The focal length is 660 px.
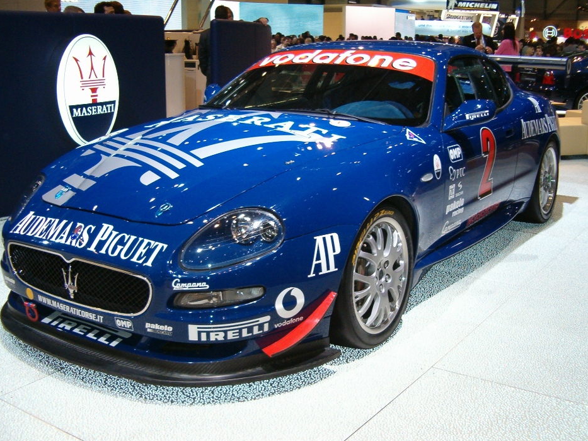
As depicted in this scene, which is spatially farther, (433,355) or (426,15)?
(426,15)

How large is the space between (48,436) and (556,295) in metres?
2.55

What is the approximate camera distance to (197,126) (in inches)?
119

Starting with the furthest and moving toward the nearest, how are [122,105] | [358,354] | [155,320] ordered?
[122,105] > [358,354] > [155,320]

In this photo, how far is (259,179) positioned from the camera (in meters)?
2.37

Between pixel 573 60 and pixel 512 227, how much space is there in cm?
661

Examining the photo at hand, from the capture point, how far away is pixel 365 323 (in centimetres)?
265

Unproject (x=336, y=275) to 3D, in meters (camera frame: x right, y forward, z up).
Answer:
(0.15, 2.36, -0.20)

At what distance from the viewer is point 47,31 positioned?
4791mm

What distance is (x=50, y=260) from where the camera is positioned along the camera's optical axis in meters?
2.36

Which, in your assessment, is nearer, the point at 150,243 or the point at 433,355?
the point at 150,243

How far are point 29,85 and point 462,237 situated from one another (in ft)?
10.5

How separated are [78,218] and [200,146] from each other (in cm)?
60

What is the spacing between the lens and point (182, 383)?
83.4 inches

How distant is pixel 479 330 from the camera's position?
2970 mm

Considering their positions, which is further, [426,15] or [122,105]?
[426,15]

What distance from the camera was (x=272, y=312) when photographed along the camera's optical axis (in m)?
2.22

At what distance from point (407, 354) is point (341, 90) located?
1.38 meters

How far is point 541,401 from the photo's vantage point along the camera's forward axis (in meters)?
2.37

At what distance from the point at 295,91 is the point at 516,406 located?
1.91 m

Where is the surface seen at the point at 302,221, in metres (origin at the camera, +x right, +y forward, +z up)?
(0.03, 2.28, 0.00)

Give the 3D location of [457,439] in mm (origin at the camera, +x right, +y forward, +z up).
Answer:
(530, 2128, -708)

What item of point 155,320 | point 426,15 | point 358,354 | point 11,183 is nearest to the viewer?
point 155,320
